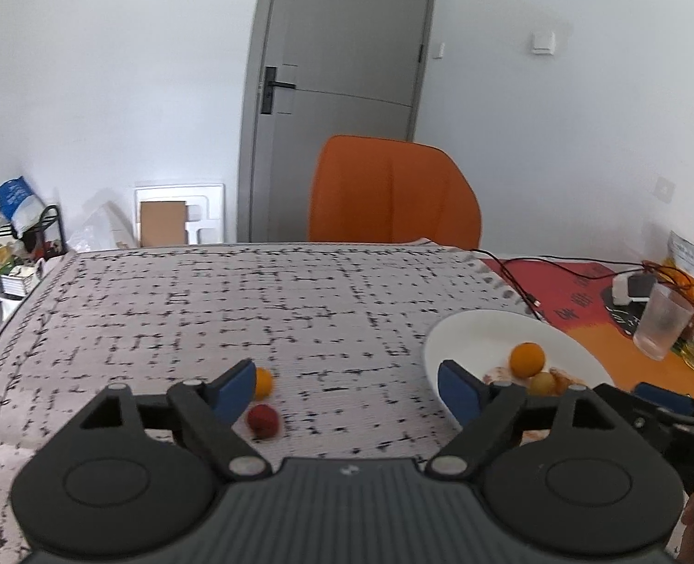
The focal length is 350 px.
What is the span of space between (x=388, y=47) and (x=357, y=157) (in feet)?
3.718

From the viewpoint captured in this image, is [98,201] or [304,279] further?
[98,201]

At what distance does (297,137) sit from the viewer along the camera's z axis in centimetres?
155.1

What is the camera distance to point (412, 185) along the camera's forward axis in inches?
33.07

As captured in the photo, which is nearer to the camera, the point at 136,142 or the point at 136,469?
the point at 136,469

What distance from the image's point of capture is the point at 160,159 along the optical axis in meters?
1.397

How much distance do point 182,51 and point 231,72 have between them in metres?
0.270

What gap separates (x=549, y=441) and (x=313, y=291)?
357mm

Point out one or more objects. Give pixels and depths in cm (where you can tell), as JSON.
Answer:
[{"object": "small orange fruit", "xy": [263, 383]}, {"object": "small red fruit", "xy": [263, 420], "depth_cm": 21.8}, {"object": "white plate", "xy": [486, 330], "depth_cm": 33.5}, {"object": "orange chair", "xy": [393, 192], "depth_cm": 83.5}]

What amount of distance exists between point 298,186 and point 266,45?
734mm

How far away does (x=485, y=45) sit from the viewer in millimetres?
1068

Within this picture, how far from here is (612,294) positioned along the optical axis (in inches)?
20.18

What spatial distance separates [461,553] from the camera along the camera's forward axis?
0.121 feet

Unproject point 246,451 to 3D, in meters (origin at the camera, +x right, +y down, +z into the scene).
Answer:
(-0.021, 0.035, 0.063)

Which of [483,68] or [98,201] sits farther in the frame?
[98,201]

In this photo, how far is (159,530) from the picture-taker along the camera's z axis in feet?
0.124

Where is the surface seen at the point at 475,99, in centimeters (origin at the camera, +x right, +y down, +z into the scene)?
(52.8, -75.7, 120.5)

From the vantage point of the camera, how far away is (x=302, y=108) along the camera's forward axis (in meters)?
1.488
